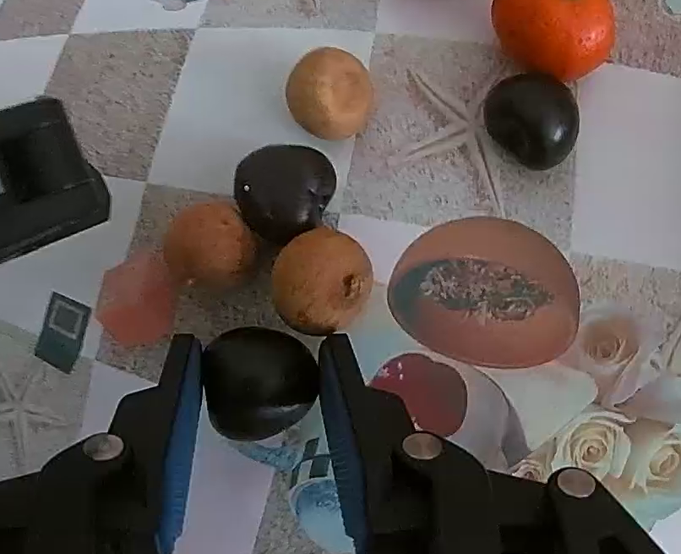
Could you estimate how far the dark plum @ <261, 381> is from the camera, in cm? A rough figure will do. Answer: The dark plum @ <261, 381> sits about 11 cm away.
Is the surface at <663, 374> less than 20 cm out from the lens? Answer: yes
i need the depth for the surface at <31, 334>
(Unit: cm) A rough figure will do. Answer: Close to 16 cm.
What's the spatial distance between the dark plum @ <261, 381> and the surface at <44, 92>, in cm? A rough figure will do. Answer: It's about 16 cm.
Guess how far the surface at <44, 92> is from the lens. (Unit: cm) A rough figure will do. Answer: The surface at <44, 92> sits about 18 cm away.
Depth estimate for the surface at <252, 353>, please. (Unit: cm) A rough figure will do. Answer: Estimated at 12 cm.
